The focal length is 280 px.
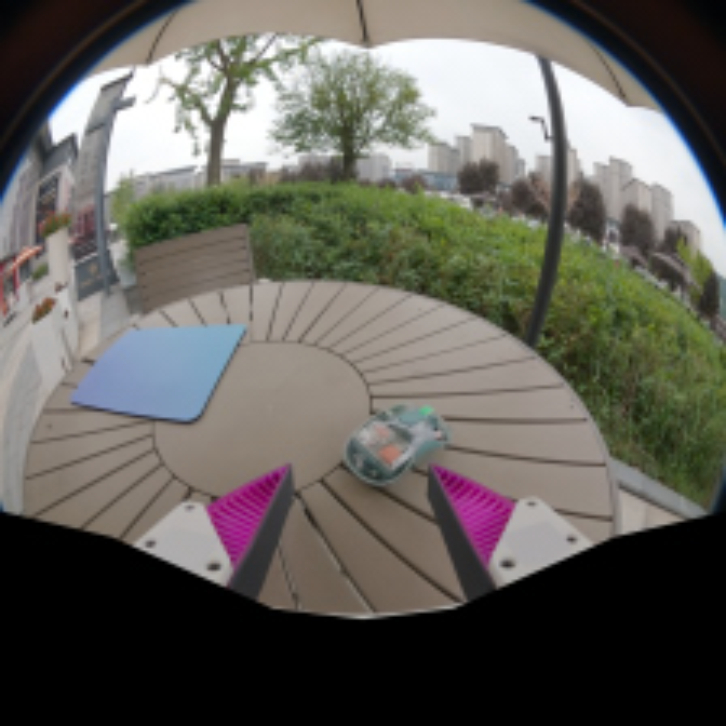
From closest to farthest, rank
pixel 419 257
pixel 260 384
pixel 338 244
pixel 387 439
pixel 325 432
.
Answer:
pixel 387 439 < pixel 325 432 < pixel 260 384 < pixel 419 257 < pixel 338 244

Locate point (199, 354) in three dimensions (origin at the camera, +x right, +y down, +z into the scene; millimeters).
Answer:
(-224, -10, 341)

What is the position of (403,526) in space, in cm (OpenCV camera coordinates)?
(2.9, 11.8, 17.8)

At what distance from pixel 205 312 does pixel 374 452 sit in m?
0.43

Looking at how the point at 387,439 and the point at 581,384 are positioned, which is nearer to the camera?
the point at 387,439

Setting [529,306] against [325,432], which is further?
[529,306]

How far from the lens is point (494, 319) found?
4.679 feet

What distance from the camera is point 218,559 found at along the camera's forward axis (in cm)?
6.4

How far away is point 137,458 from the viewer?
7.60 inches

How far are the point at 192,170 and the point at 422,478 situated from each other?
19.330 ft

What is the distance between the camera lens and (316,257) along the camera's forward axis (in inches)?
91.28

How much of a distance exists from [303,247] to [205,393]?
7.474 feet

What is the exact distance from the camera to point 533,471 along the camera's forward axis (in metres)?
0.21

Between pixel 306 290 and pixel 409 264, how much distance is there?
1452mm

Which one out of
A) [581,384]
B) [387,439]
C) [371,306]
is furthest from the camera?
[581,384]

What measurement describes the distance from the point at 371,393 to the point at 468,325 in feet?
0.83

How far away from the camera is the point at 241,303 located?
1.655ft

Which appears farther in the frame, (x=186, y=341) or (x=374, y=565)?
(x=186, y=341)

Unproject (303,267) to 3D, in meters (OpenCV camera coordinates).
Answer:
(-0.516, -0.810, 2.303)

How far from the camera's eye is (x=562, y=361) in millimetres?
1251

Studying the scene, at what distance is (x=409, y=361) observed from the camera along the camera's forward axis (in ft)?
1.18

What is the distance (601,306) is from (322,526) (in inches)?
66.02

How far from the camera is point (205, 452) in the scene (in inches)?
8.60
